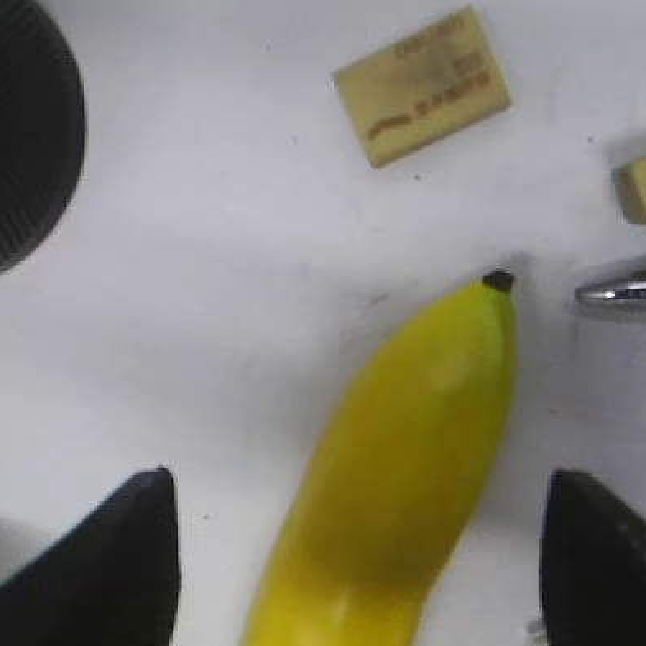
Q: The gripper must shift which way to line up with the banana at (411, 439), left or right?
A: right
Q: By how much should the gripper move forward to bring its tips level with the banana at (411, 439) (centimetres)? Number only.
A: 4
